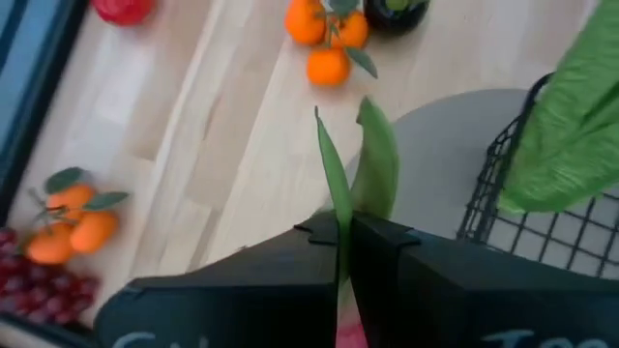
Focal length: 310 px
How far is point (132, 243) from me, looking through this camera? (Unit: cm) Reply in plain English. The depth of point (132, 243) is 33.3 centimeters.
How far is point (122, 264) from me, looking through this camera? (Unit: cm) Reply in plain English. The depth of point (122, 264) is 33.1 centimeters.
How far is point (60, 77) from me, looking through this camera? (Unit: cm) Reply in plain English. The depth of point (60, 77) is 36.1 centimeters.
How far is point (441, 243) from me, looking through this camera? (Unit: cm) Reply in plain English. The depth of point (441, 243) is 6.6 centimeters.
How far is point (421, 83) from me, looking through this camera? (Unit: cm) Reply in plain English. The depth of point (421, 83) is 32.0 centimeters.
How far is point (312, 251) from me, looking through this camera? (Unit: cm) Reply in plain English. The depth of point (312, 251) is 6.2 centimeters.
